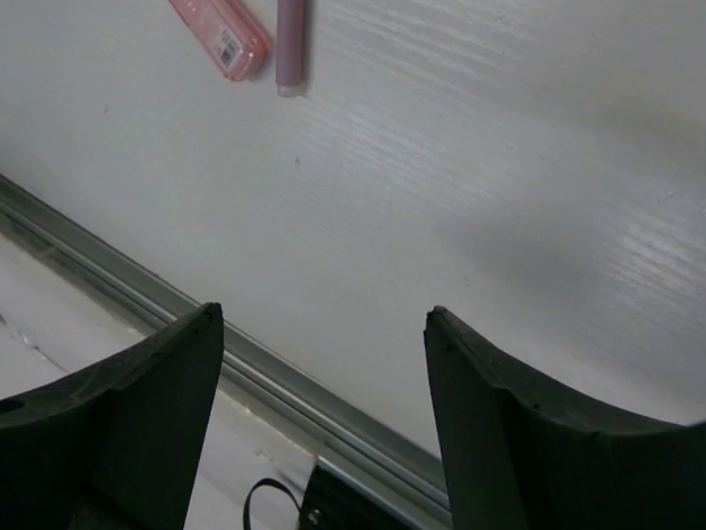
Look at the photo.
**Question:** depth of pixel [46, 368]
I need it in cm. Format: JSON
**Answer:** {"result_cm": 55.7}

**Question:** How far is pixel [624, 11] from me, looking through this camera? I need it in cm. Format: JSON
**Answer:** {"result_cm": 16.2}

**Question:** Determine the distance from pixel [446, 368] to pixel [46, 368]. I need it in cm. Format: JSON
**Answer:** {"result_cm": 57.5}

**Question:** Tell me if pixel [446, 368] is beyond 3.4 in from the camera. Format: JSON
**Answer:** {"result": true}

